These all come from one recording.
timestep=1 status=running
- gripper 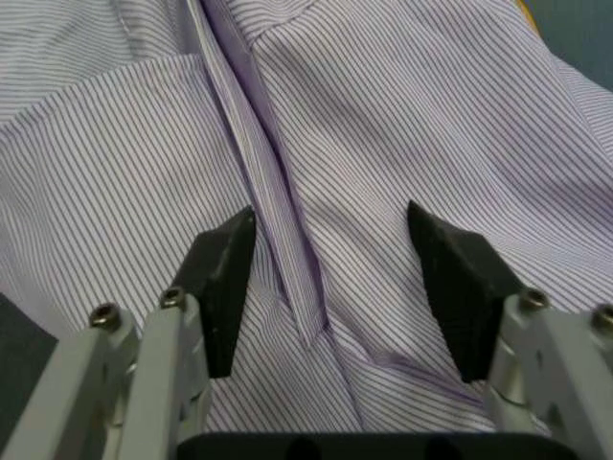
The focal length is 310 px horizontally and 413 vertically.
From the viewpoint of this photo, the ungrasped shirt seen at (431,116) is 150 mm away.
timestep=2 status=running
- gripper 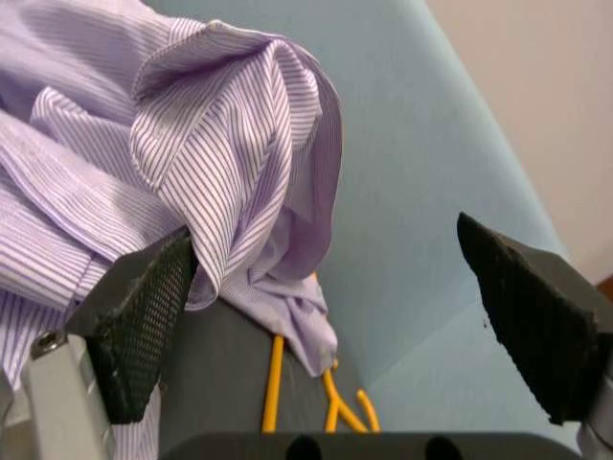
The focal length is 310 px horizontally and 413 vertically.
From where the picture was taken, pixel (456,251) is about 491 mm away.
